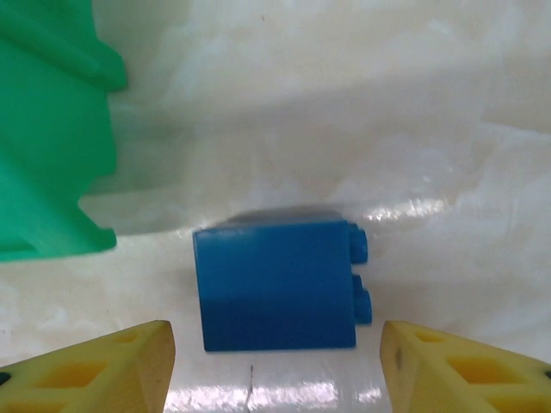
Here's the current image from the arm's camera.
<question>Ignoring left-right and up-down, how far ahead of the fingers along the gripper's pointing direction is the green bin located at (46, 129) in cm?</question>
<answer>1.7 centimeters</answer>
<question>to point at the blue lego how must the gripper move in left right and up down
In cm, please.</question>
<answer>0.1 centimeters left / 1.9 centimeters up</answer>
<question>Must the end effector translate rightward to align with the green bin?
Options: No | Yes</question>
<answer>No</answer>
<question>Need depth of the blue lego from the camera.
Options: 15.2 centimeters | 8.5 centimeters</question>
<answer>8.5 centimeters</answer>
<question>How much up-down offset separates the green bin from the TCP's approach line in the tool frame?
Options: 5.4 centimeters up | 5.4 centimeters down</question>
<answer>5.4 centimeters up</answer>
